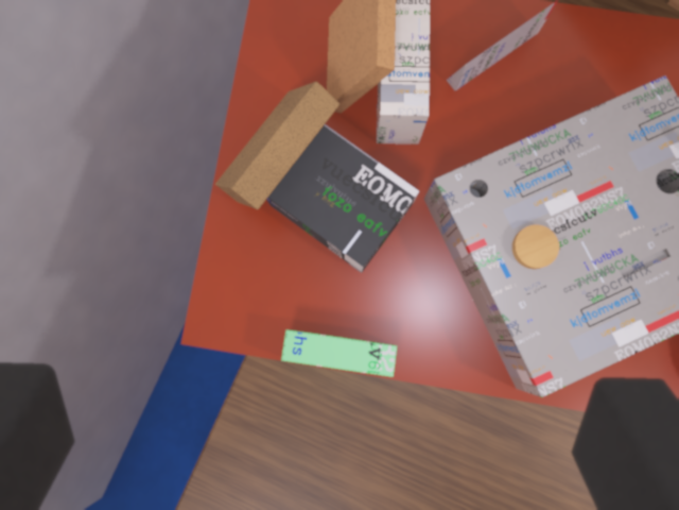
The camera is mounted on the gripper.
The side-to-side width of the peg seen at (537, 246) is 3.1 centimetres.
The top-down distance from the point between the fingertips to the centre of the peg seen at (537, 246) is 15.5 centimetres.
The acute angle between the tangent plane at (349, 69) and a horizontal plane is 64°.
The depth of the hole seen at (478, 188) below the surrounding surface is 2.7 centimetres.
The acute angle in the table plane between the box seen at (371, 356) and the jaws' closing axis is 7°.
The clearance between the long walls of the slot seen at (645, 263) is 0.7 centimetres.
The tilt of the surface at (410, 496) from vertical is 90°.
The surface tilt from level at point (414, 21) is 0°.
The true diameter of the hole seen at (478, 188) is 1.4 centimetres.
